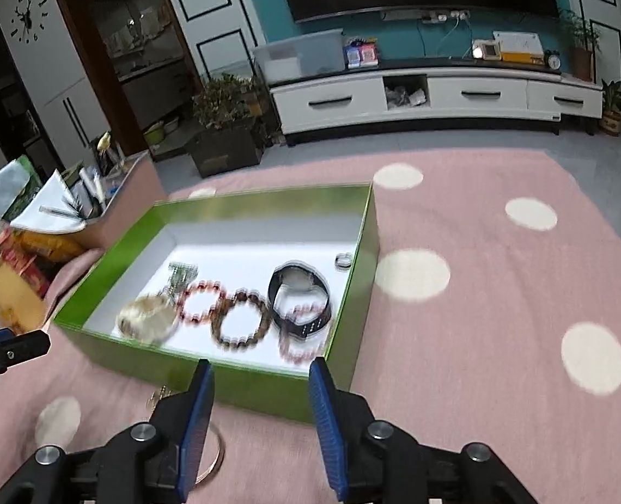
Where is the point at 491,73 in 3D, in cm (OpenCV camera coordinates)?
(99.2, -96.0, 141.8)

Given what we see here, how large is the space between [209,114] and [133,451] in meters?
2.09

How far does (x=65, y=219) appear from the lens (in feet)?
1.40

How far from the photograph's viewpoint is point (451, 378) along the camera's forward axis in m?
0.22

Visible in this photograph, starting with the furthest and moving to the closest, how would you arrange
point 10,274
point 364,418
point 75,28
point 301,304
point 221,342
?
point 75,28
point 10,274
point 301,304
point 221,342
point 364,418

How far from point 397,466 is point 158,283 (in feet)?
1.25

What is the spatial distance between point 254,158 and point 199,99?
54.7 centimetres

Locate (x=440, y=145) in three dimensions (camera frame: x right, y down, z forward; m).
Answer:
(0.673, -0.545, 1.561)

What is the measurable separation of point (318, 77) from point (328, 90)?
91 mm

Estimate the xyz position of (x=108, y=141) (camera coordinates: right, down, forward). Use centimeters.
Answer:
(-29.8, -17.6, 42.2)

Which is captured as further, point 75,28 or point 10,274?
point 75,28

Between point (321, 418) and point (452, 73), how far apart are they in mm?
1865

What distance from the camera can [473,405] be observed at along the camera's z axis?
19.7 centimetres

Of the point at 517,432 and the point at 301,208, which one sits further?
the point at 301,208

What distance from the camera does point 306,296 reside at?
1.028ft

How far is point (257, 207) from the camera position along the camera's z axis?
36.0 centimetres

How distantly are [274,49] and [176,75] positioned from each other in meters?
2.37

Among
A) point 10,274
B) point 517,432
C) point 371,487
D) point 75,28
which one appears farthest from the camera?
point 75,28

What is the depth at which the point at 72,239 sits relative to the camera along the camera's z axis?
46.9 cm

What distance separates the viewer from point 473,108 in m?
1.56

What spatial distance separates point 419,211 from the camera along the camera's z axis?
0.39 metres

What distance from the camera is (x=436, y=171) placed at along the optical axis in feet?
1.51

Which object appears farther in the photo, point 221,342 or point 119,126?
point 119,126
